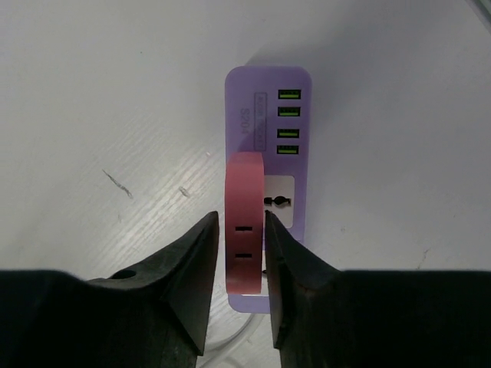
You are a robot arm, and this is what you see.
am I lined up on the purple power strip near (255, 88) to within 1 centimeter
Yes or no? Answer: No.
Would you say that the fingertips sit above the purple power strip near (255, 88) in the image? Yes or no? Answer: No.
